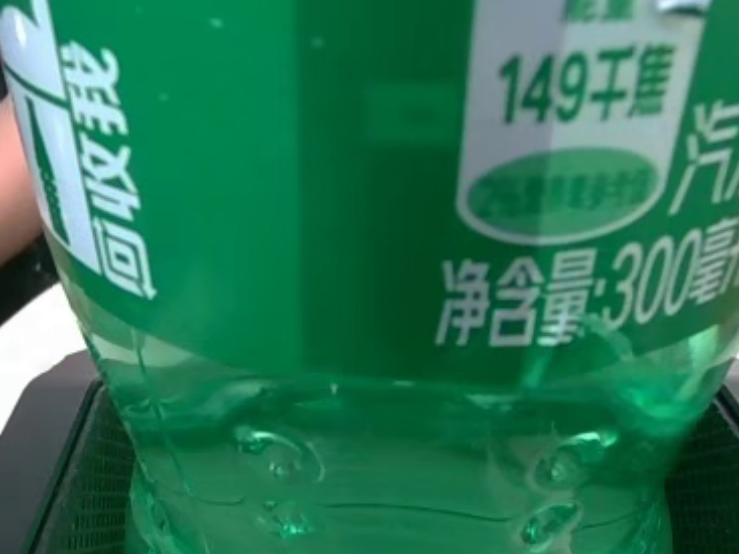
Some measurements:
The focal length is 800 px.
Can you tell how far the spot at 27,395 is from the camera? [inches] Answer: 2.9
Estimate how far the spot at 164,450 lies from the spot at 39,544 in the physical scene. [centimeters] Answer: 1.2
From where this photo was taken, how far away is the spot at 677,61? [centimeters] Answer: 5.4
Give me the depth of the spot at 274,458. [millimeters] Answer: 61
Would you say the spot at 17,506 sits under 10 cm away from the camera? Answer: yes
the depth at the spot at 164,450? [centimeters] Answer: 6.4
